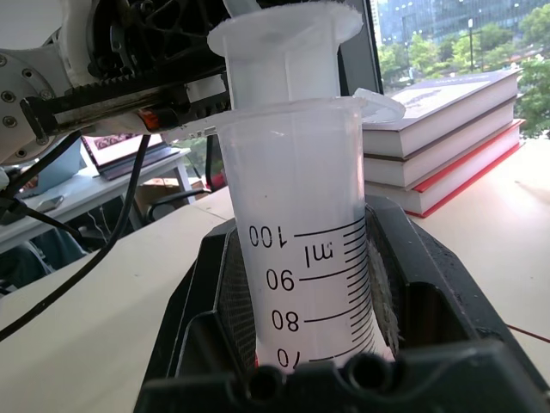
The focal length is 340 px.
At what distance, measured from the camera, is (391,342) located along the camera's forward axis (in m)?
0.069

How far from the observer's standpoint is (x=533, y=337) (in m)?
0.232

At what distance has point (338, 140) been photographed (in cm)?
7.2

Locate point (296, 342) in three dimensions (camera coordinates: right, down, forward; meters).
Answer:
(0.006, 0.033, 0.081)

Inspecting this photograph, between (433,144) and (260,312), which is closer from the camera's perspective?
(260,312)

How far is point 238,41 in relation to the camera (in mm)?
70

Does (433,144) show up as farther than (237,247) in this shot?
Yes

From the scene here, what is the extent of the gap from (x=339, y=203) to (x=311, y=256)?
0.043 feet

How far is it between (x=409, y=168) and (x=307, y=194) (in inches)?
13.62

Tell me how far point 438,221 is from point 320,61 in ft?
1.227

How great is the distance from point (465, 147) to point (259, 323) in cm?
42.2

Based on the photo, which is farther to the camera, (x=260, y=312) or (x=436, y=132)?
(x=436, y=132)

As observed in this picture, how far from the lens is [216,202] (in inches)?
25.97

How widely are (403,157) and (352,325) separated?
32.1 centimetres

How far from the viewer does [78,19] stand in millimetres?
128

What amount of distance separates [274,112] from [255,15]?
0.019 meters

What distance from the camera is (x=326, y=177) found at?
2.85 inches

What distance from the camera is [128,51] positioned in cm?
10.7

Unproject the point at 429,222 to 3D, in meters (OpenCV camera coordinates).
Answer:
(0.186, 0.020, 0.396)

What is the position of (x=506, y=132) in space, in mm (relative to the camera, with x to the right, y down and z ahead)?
(310, -96, 441)

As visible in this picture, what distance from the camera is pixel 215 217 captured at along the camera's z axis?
0.594m
